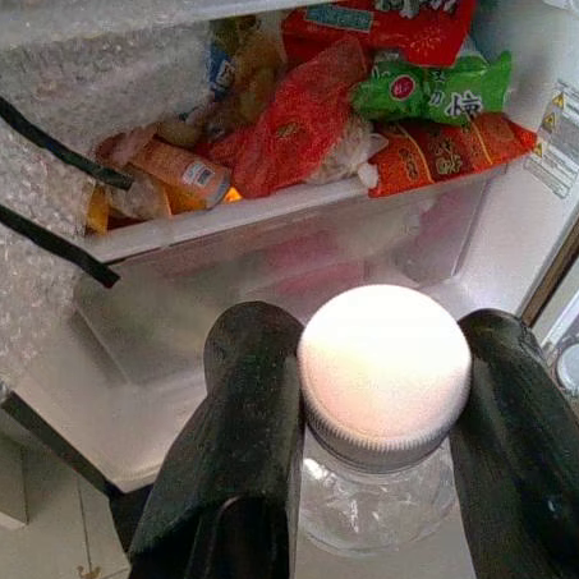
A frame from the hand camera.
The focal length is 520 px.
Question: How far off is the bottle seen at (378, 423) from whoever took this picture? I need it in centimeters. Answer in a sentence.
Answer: The camera is separated from the bottle seen at (378, 423) by 7.7 centimeters.

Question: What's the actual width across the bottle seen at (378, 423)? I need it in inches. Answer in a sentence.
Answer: Edge to edge, the bottle seen at (378, 423) spans 0.9 inches.

